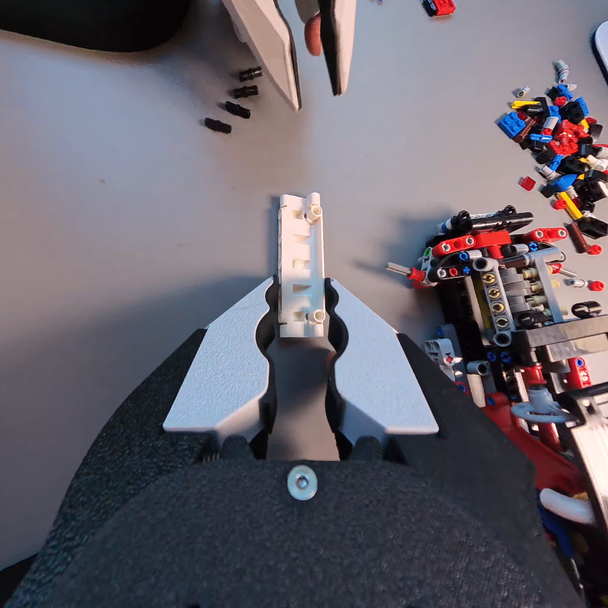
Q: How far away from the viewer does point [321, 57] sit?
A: 19.0 cm
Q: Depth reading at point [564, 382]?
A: 15.4 cm
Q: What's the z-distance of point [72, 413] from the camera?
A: 13.2 cm
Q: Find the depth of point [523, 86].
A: 21.1 cm
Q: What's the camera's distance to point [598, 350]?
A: 11.9 cm
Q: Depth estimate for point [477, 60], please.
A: 20.9 cm
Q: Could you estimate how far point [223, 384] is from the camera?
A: 7.4 cm
